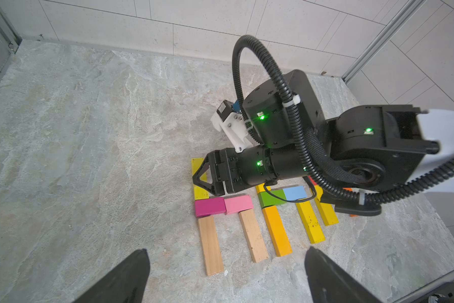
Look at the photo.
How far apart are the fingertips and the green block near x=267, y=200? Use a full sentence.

The gap between the jaw tips and the green block near x=267, y=200 is about 0.292 m.

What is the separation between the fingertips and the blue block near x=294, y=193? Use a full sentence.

The blue block near x=294, y=193 sits 0.341 m from the gripper's fingertips.

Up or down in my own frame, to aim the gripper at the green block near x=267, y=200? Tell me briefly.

Move down.

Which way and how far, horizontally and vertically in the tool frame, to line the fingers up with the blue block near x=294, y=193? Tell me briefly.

Move the gripper 0.157 m right and 0.159 m down.

